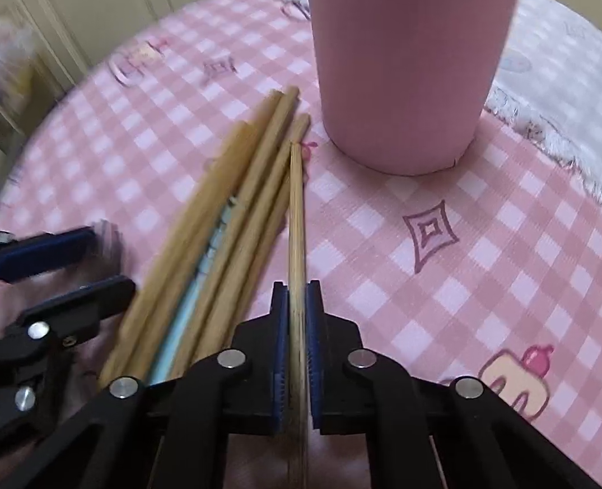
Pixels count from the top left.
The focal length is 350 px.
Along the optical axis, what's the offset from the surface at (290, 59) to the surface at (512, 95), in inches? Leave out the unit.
-1.2

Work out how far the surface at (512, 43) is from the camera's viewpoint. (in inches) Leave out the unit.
7.1

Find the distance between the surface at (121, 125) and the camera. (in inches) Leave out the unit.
7.3

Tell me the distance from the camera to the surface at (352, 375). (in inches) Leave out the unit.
3.2

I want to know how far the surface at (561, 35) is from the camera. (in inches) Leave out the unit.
7.1

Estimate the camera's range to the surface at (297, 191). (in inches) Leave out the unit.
5.9

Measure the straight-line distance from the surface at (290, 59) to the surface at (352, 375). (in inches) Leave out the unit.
7.2

